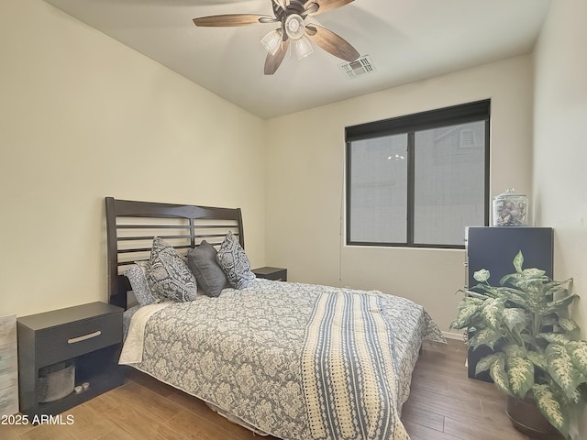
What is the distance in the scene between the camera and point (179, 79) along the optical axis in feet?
10.1

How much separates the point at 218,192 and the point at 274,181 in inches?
39.4

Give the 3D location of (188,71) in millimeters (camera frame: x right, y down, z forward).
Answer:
(-1126, -1588, 3016)

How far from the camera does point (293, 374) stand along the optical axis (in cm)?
142

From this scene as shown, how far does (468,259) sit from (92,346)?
115 inches

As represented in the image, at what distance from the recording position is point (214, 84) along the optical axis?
329 cm

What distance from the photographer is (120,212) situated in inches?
99.0

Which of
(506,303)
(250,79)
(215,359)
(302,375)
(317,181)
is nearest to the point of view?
(302,375)

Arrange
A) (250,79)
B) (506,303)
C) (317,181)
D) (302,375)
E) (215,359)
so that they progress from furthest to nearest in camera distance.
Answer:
(317,181)
(250,79)
(506,303)
(215,359)
(302,375)

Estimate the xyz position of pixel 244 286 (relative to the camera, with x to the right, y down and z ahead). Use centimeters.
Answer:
(-51, 69, 291)

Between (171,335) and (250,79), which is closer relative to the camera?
(171,335)

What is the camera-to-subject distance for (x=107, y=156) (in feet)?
8.18

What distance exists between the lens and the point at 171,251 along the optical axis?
8.48 feet

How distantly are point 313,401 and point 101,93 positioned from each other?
2.86 metres

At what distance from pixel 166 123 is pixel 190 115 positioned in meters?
0.34

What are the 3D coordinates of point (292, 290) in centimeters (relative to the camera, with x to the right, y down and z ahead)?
(-1, 70, 280)

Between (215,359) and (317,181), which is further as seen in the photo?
(317,181)

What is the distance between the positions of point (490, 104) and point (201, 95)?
10.3 ft

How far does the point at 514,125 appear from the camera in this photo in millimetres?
2740

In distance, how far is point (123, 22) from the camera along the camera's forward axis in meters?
2.30

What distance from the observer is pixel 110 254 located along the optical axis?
240cm

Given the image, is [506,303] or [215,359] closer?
[215,359]

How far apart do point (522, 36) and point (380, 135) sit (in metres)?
1.51
